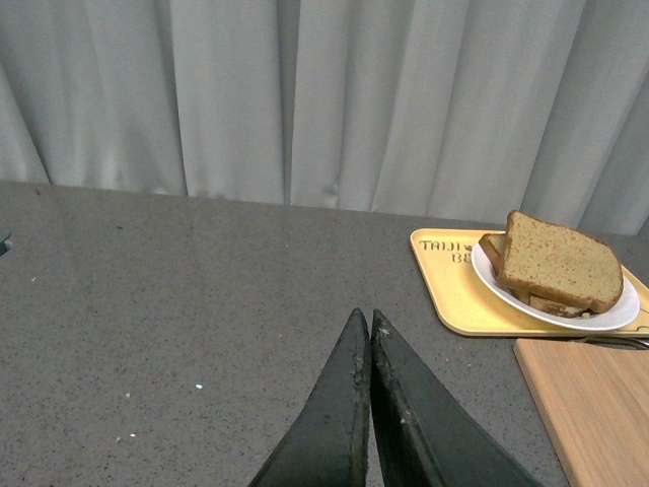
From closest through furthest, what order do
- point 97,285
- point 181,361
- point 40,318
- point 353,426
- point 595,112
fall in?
point 353,426, point 181,361, point 40,318, point 97,285, point 595,112

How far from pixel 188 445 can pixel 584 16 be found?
715mm

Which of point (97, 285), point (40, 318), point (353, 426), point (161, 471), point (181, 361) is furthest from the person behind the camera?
point (97, 285)

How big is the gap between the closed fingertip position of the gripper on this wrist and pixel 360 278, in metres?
0.46

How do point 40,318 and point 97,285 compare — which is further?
point 97,285

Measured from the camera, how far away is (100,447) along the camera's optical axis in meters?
0.33

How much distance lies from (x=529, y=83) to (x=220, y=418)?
0.60 meters

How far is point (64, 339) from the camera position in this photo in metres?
0.43

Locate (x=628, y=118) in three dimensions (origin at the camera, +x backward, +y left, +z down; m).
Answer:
(-0.625, -0.474, -0.205)

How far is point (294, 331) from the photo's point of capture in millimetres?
463

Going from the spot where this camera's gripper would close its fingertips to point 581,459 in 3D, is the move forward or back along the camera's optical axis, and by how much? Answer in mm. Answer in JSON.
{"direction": "forward", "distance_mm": 236}

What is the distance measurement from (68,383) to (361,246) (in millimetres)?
413

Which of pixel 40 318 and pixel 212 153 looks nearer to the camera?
pixel 40 318

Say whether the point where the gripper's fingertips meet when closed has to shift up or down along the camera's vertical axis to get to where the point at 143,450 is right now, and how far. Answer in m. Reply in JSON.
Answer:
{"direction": "down", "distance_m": 0.148}

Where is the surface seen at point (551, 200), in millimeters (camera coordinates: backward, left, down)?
(-697, -394, -85)

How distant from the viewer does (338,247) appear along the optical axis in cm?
62.6

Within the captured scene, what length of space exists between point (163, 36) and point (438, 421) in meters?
0.68

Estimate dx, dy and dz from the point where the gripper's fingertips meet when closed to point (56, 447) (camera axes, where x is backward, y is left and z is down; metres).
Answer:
(-0.227, 0.230, 0.144)

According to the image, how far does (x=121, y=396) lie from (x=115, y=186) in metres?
0.49

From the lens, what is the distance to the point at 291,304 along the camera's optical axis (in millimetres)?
501

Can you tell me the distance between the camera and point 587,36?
565 mm

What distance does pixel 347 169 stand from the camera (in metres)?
0.68

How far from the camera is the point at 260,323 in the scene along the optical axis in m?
0.47

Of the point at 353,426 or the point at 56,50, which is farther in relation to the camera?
the point at 56,50

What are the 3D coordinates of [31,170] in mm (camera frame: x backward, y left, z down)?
(-725, 528, -142)

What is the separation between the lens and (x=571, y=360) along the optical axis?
1.423 ft

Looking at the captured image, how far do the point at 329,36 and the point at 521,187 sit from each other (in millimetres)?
397
